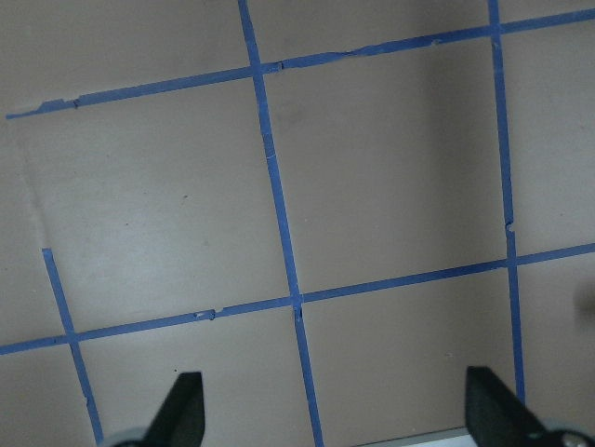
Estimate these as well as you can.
Which is farther out, pixel (354, 412) or pixel (434, 41)? Answer: pixel (354, 412)
Checking: how far is pixel (102, 240) from my camera right now? Roughly is fine. Answer: 452 mm
So how far away from us is pixel (530, 280) in this picture? Roughly is fine. Answer: 478 mm
